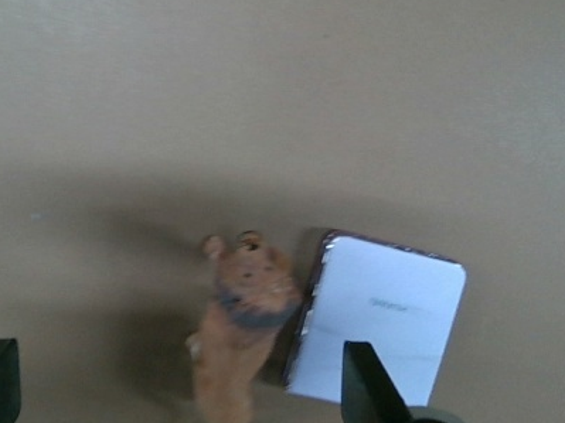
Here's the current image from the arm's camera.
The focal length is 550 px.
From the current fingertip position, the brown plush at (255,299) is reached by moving 25 mm right, 0 mm up and 44 mm forward.
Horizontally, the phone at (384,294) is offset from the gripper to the right.
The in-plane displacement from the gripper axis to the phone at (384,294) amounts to 95 mm right and 23 mm down.
